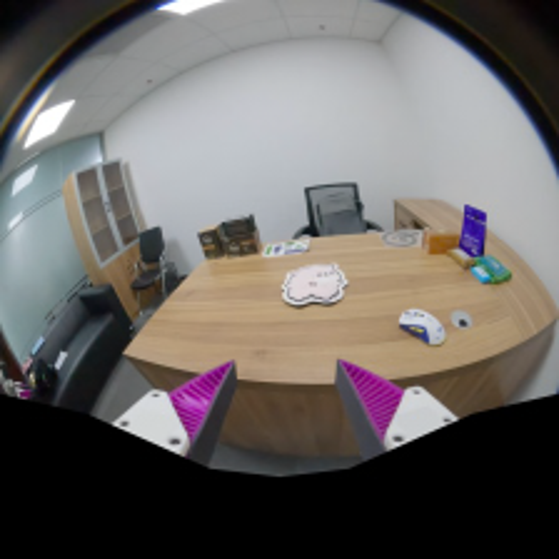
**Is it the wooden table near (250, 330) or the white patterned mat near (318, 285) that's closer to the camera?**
the wooden table

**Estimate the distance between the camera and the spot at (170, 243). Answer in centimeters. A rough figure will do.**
242 centimetres

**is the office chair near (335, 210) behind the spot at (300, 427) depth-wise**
yes

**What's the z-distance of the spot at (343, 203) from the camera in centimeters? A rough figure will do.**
145 centimetres

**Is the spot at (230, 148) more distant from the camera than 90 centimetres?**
yes

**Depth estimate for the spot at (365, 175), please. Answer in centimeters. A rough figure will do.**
168 centimetres

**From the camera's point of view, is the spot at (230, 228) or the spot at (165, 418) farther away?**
the spot at (230, 228)

